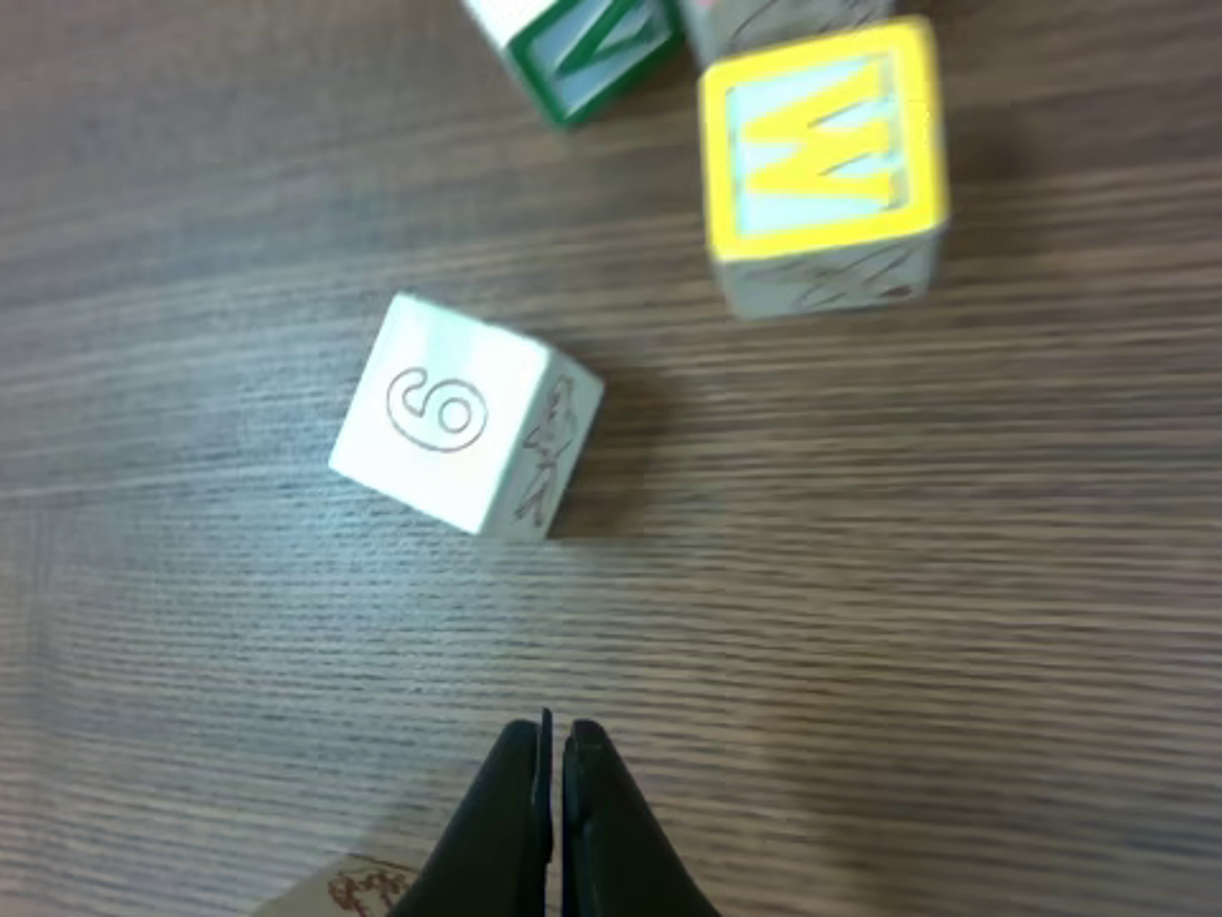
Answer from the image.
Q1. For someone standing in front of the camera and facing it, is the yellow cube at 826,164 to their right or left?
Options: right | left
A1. left

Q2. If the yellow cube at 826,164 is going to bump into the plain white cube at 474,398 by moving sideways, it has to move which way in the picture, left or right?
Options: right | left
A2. left

